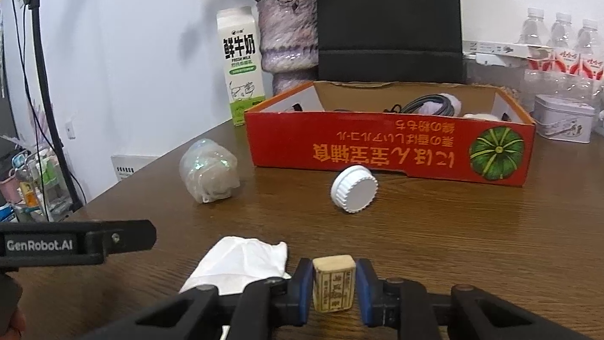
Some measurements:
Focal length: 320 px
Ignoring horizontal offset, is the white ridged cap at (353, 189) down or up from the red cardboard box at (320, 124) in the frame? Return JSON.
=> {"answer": "down"}
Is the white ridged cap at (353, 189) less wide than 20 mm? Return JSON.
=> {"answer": false}
